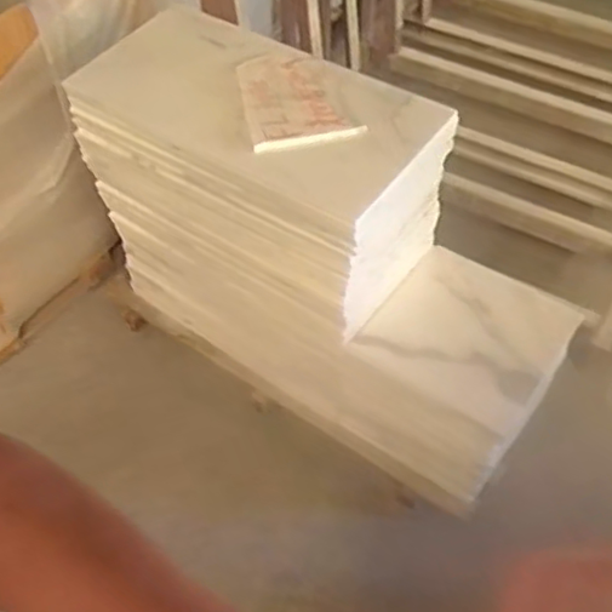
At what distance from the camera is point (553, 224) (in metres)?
1.88

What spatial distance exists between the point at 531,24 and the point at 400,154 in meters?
1.71

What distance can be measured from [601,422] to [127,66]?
4.406ft

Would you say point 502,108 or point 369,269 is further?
point 502,108

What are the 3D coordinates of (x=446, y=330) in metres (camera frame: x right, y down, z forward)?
(0.280, 0.049, 1.504)

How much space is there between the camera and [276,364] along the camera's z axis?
1642 millimetres

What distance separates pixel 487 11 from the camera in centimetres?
265.9

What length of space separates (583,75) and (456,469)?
1.57 metres

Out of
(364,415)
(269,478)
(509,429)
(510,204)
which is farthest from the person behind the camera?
(510,204)

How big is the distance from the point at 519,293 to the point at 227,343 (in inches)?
26.07

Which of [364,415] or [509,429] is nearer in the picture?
[509,429]

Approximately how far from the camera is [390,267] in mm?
1353

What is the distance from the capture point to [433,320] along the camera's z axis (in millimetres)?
1519

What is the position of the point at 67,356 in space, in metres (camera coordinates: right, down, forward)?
(-0.637, 0.136, 1.985)

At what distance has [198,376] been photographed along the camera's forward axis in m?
1.82

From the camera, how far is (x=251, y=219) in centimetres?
131.6

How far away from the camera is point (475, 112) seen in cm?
247.9

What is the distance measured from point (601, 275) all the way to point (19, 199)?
1.49m

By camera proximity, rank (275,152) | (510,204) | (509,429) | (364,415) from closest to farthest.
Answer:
(275,152), (509,429), (364,415), (510,204)

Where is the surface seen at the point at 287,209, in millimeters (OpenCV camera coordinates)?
(-29, -155, 1201)

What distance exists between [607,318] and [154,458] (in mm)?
1134

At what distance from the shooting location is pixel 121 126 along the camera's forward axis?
4.575ft

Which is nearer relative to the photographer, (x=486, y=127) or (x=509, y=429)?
(x=509, y=429)
